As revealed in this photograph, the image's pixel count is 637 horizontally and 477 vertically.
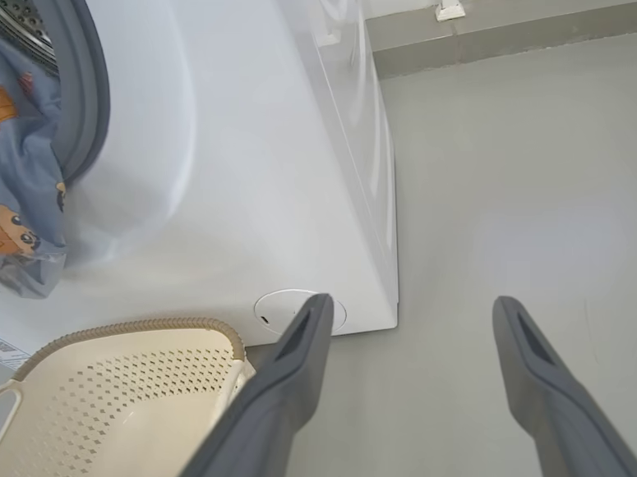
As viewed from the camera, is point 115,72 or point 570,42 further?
point 570,42

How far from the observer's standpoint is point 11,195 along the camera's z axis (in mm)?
374

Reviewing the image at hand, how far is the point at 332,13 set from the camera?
361 millimetres

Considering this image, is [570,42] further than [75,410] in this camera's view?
Yes

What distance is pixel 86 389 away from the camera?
0.542 m

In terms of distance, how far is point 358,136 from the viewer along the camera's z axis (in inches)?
15.80

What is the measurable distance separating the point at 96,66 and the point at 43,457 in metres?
0.436

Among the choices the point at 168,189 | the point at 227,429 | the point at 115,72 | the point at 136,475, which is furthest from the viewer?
the point at 136,475

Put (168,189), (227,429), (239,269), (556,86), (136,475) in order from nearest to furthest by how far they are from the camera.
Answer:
(227,429) → (168,189) → (239,269) → (136,475) → (556,86)

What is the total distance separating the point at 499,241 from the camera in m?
0.544

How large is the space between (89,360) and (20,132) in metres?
0.274

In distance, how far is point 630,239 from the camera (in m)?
0.468

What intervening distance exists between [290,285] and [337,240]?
3.43 inches

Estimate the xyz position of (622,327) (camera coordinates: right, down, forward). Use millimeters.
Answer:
(347, 104, 402)

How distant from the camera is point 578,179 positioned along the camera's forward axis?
22.25 inches

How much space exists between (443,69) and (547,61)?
0.779ft

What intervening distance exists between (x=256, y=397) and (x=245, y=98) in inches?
9.86

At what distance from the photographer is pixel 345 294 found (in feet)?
1.458

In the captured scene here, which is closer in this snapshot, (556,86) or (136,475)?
(136,475)

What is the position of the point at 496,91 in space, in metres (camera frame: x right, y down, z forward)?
(0.372, -0.313, 0.794)

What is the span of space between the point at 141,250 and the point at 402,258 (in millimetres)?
327

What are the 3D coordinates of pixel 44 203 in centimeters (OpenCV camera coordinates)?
(-23.0, -3.0, 38.8)

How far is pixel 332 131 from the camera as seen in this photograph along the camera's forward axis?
0.309 metres
